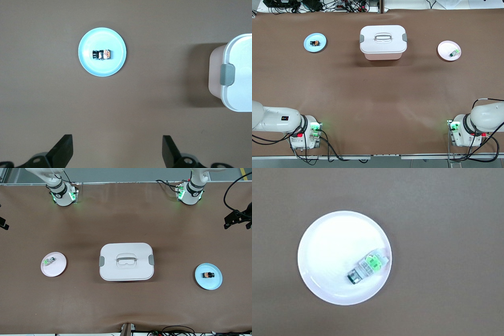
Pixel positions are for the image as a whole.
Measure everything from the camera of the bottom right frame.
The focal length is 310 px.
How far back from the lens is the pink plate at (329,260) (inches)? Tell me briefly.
About 24.5 in from the camera.
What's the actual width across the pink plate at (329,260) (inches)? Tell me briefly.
About 7.3 in.
